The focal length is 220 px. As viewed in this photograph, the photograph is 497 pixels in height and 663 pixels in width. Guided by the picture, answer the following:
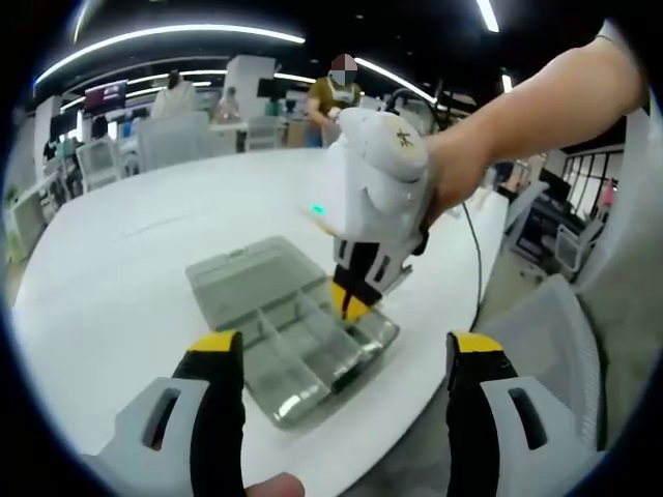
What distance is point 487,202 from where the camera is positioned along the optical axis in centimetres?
102.0

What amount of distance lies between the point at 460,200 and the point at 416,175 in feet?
0.299

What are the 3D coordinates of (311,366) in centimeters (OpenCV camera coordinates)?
(-3.3, 13.8, 21.5)

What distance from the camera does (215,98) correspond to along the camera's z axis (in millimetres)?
3348

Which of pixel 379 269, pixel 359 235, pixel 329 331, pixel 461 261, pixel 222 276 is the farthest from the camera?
pixel 461 261

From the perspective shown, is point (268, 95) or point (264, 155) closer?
point (264, 155)

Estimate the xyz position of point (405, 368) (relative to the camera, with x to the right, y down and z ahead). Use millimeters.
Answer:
(77, 152, 226)

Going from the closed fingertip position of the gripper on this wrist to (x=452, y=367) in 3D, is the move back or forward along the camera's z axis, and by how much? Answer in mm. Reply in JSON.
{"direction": "back", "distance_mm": 42}

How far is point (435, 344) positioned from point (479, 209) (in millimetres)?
811

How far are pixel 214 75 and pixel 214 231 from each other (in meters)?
5.018

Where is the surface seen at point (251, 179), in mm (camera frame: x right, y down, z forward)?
(-308, -211, 689)

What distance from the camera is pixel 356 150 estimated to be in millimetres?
100

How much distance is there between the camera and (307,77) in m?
3.769

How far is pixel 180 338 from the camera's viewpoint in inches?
7.80

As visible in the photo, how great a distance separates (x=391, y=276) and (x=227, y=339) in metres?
0.131

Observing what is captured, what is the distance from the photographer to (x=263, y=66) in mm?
3370

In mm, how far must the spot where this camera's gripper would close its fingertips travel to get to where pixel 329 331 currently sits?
109

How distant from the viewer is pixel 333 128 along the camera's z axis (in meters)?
1.412

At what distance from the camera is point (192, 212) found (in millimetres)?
447

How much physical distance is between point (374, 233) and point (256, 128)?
9.835 ft

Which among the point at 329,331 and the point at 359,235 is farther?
the point at 329,331

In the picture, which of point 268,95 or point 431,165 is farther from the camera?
point 268,95

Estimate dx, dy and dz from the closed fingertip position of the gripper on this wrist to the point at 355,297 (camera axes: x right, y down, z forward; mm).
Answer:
(17, 3, 82)

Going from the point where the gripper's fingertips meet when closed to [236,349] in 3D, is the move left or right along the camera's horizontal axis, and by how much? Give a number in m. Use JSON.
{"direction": "left", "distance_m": 0.047}

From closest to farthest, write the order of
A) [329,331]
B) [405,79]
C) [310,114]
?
[329,331] < [310,114] < [405,79]

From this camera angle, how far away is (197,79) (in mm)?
2935

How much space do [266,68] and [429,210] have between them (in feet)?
17.010
